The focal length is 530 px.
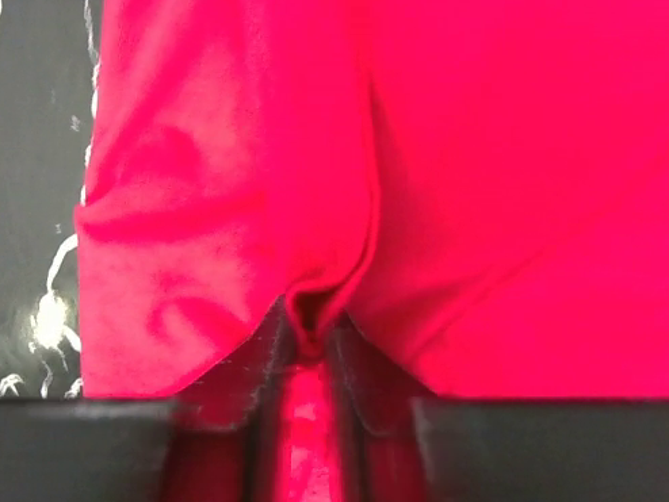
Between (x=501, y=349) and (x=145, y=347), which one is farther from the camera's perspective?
(x=145, y=347)

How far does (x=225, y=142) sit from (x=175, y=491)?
0.113 metres

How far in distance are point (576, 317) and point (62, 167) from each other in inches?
6.31

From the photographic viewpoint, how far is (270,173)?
0.142 metres

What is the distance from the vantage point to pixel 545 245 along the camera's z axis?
0.134 m

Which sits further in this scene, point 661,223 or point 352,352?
point 661,223

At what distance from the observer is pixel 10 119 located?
166mm

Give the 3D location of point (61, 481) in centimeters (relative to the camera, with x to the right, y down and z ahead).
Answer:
(-1.6, 1.4, 3.1)

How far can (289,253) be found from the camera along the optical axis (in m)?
0.150

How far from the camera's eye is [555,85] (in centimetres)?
12.1

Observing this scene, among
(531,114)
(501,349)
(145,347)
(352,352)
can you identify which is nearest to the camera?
(352,352)

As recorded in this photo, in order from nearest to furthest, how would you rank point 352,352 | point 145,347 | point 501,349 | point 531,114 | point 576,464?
1. point 576,464
2. point 352,352
3. point 531,114
4. point 501,349
5. point 145,347

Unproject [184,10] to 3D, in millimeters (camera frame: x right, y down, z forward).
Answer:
(-38, -62, 132)

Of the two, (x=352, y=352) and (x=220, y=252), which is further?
(x=220, y=252)

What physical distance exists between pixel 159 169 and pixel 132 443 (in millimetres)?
127

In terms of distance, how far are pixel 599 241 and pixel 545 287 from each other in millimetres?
17

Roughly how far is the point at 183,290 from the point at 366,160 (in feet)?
0.224

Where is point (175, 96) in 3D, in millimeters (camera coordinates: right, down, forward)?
(-43, -42, 141)

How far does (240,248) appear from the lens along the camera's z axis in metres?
0.152

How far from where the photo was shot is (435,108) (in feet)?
0.420

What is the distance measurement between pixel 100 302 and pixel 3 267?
0.051m

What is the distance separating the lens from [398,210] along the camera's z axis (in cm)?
13.8

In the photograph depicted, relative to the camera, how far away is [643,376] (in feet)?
0.470
